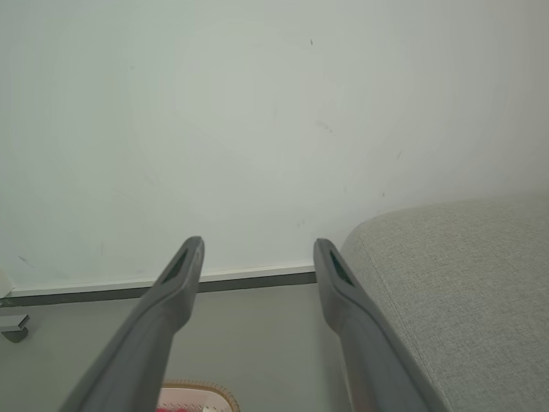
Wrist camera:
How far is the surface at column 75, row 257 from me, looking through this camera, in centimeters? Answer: 77.8 centimeters
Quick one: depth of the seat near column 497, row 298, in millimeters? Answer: 253 millimeters
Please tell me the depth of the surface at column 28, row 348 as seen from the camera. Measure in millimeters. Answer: 696 millimeters
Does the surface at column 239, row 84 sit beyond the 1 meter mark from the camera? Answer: no
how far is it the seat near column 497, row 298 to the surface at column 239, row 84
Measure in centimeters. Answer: 54.7 centimeters
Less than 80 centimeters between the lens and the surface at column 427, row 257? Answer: yes
